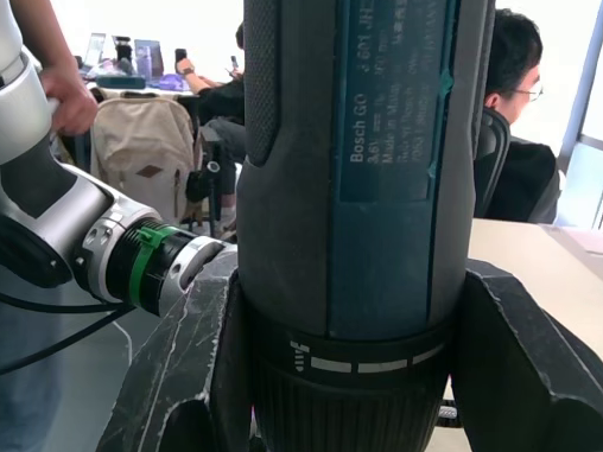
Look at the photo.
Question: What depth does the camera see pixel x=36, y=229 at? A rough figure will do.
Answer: About 27 cm

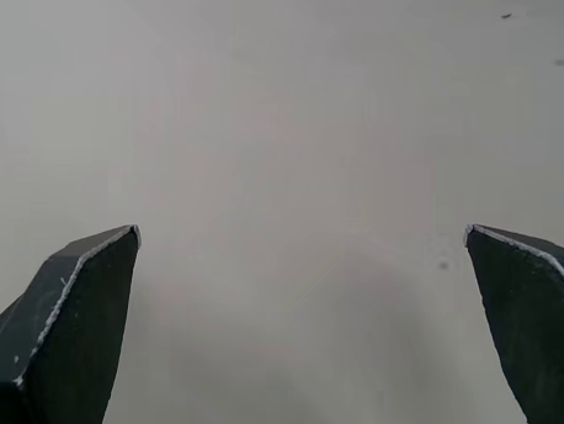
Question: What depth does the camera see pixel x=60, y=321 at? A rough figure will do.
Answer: About 6 cm

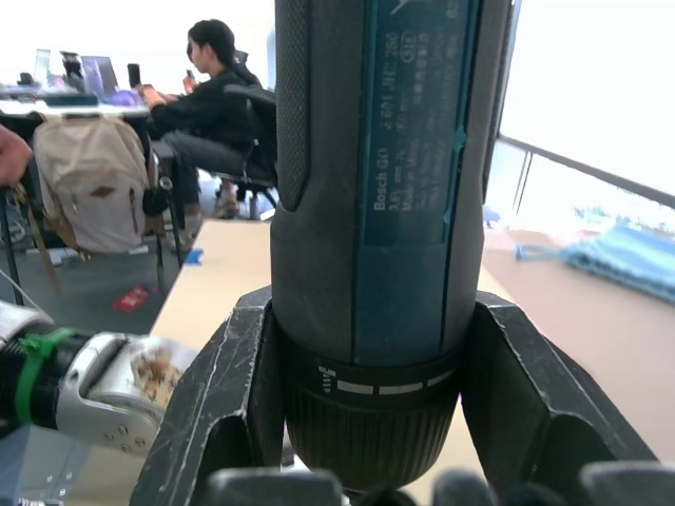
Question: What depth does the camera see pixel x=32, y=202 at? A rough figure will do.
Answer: About 120 cm

